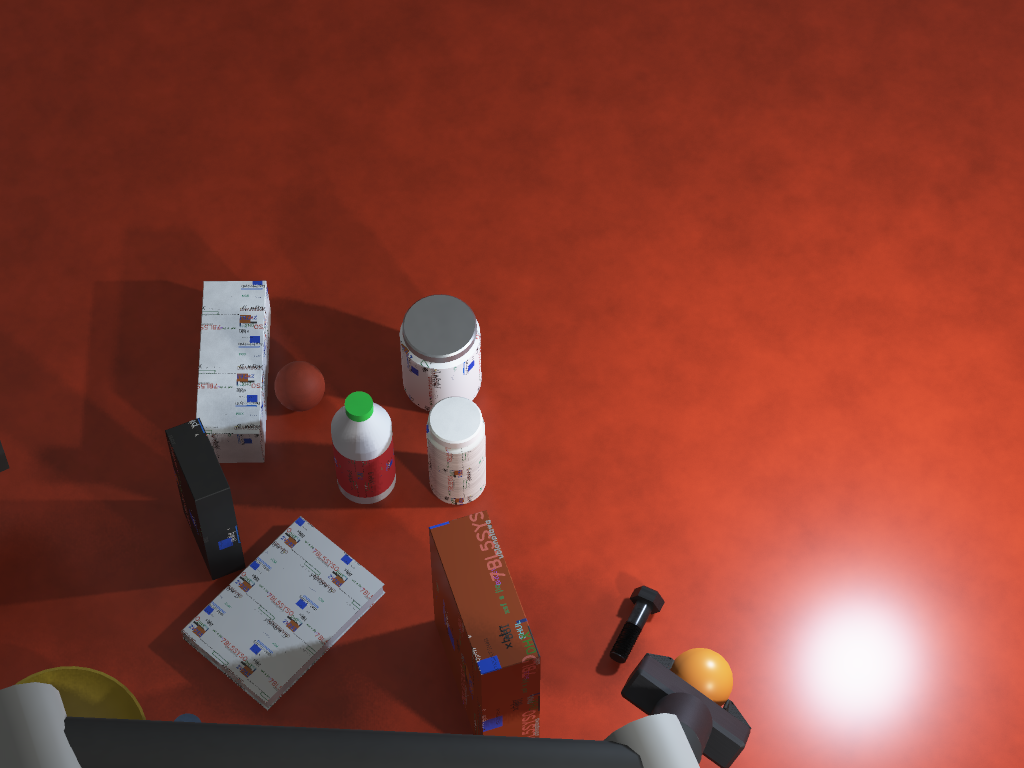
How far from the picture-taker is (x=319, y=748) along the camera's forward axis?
93.28 inches

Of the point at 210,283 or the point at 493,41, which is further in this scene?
the point at 493,41

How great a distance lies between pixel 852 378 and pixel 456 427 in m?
0.489

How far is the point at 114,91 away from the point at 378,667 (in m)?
0.833

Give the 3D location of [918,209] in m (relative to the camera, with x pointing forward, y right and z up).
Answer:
(3.196, 0.479, 0.205)

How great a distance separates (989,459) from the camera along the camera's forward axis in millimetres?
3027

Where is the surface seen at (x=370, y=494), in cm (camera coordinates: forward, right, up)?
(298.3, -15.5, -12.1)

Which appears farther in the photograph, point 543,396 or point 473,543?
point 543,396

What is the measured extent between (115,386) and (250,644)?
373 millimetres

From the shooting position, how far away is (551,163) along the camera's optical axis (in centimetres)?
323.0

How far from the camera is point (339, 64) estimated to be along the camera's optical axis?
3305 millimetres

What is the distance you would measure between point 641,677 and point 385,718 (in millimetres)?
354

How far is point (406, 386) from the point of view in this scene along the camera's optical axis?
10.000 feet

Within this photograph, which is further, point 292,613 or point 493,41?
point 493,41

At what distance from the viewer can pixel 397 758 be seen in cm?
238.9

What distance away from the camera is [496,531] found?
2984mm

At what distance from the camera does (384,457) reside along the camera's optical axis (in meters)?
2.931
